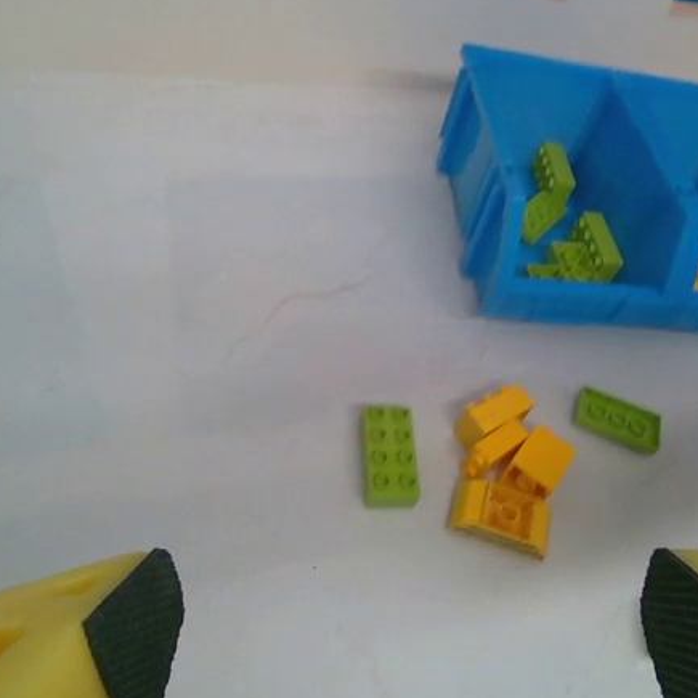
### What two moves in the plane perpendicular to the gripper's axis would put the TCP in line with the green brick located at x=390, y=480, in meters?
Left: 0.009 meters; down: 0.167 meters.

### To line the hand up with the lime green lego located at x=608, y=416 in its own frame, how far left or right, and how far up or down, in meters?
Right: 0.151 meters; down: 0.177 meters.

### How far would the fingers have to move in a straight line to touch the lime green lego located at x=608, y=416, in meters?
~0.405 meters.

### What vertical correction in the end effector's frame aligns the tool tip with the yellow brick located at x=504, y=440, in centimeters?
Down: 15.9 centimeters.

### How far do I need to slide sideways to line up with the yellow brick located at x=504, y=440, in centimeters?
Right: 6.4 centimeters.

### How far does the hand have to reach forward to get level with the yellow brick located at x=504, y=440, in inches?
~10.8 inches.

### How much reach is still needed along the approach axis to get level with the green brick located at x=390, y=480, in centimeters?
~24.2 centimeters.

